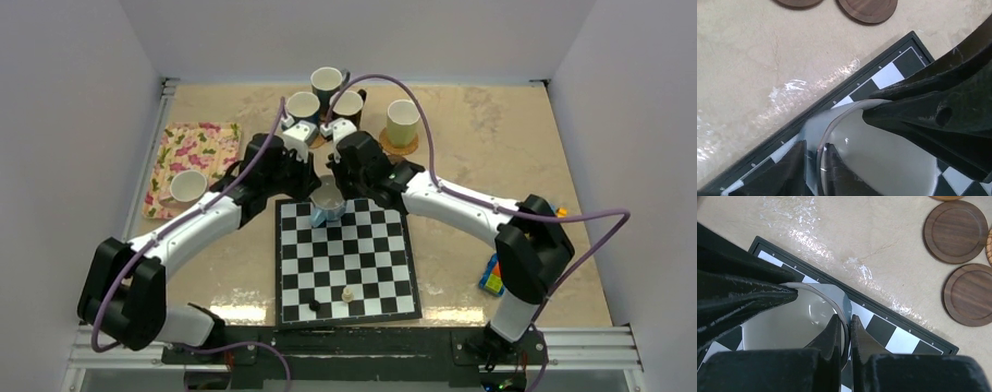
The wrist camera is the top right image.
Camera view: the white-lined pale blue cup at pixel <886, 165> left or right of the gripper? Should be right.
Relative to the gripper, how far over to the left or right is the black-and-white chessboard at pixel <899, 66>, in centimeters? My estimate is 9.5cm to the right.
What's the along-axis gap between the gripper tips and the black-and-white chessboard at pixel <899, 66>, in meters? 0.152m from the fingertips.
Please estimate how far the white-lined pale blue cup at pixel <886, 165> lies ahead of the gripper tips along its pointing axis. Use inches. It's 0.3in.
